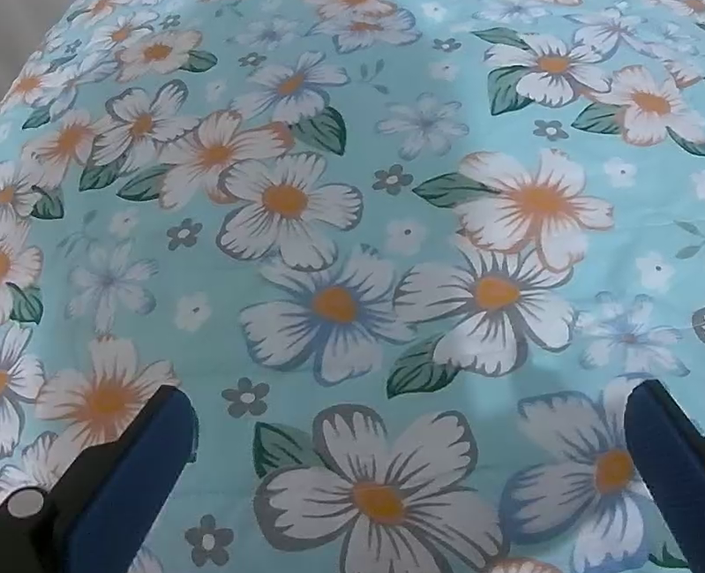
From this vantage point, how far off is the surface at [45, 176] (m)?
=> 0.285 m
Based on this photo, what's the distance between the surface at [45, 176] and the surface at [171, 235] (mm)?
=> 114 mm
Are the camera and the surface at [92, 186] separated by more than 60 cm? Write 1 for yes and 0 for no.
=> 0
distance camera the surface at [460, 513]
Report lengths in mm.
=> 156 mm
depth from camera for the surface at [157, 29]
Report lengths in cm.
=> 36.1 cm
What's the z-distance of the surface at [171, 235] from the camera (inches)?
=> 9.7 in
